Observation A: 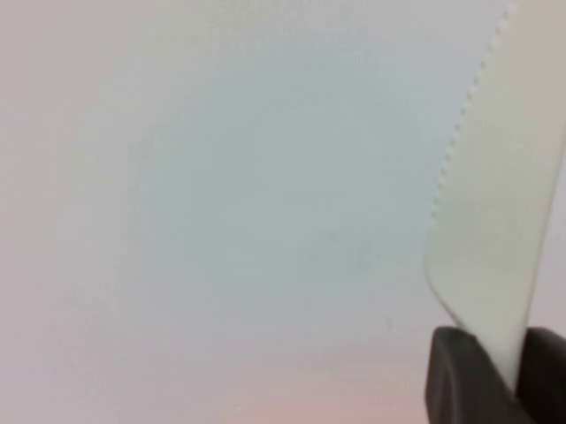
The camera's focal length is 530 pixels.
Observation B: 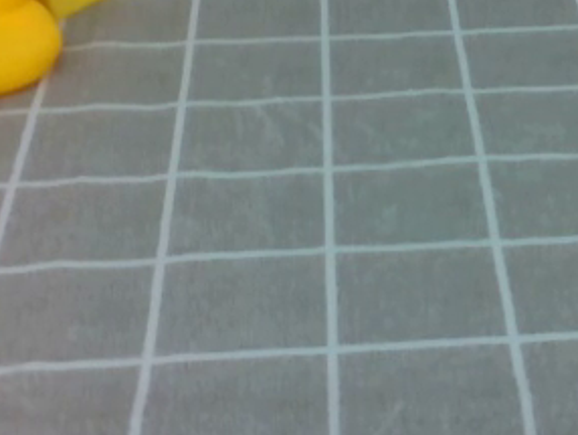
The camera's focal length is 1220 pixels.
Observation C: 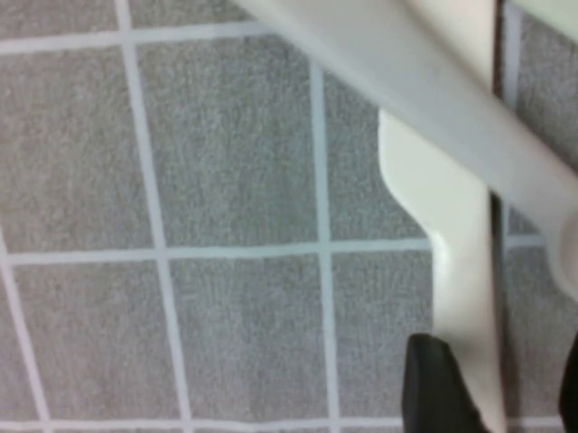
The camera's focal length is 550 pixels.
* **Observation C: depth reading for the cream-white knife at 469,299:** 12.1 centimetres
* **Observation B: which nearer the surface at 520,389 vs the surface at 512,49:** the surface at 520,389
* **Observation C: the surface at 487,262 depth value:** 12.0 centimetres
